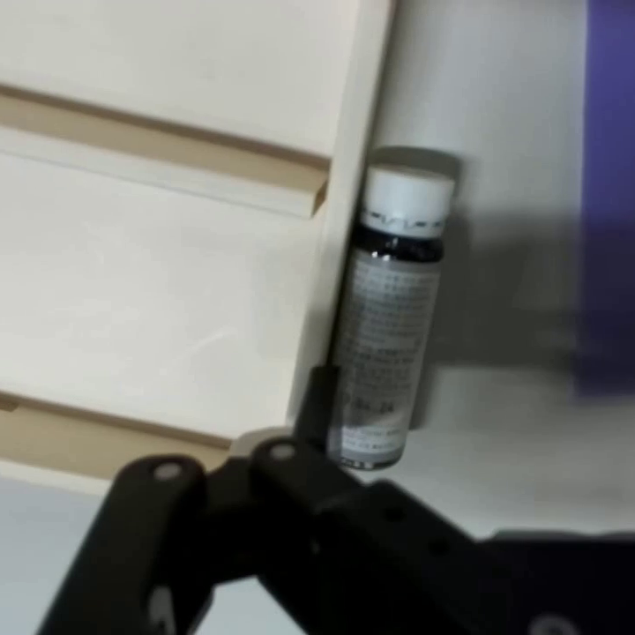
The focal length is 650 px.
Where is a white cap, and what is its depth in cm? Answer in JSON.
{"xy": [407, 199], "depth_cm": 15.0}
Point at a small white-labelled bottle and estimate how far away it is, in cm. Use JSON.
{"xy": [391, 283], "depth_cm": 15.5}
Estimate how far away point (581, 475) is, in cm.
19.4
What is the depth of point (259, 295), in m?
0.18
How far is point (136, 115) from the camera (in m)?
0.16
